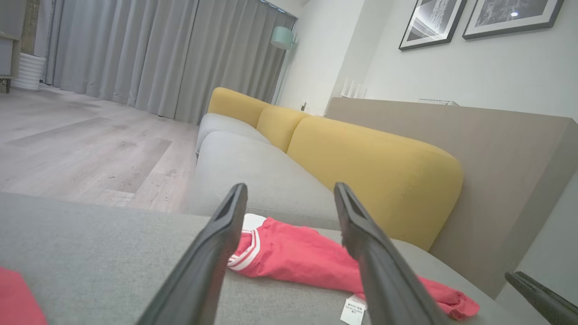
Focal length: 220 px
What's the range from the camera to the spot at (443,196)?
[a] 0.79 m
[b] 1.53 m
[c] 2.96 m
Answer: a
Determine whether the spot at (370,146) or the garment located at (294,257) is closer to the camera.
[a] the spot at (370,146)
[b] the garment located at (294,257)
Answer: b
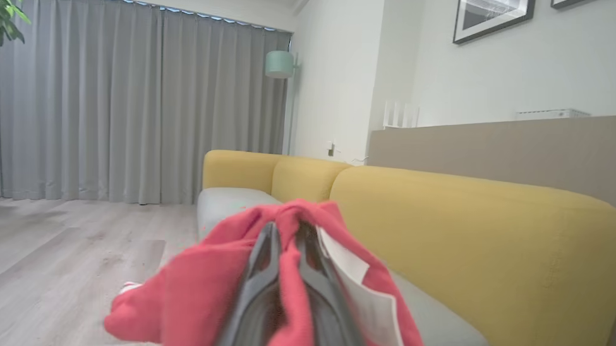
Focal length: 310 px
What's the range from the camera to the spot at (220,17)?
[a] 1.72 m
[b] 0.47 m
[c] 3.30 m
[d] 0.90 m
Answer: c
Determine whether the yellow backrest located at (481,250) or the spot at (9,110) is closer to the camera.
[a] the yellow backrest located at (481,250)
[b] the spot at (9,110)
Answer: a
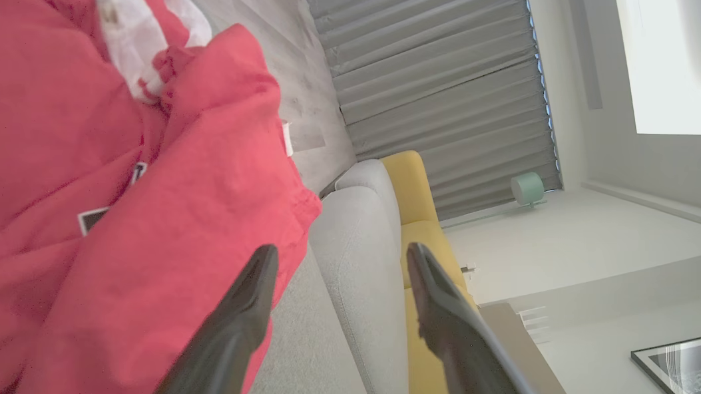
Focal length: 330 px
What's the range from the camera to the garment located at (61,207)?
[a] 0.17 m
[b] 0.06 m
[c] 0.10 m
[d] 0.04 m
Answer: c
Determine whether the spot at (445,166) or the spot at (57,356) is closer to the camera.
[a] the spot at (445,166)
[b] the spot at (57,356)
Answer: b
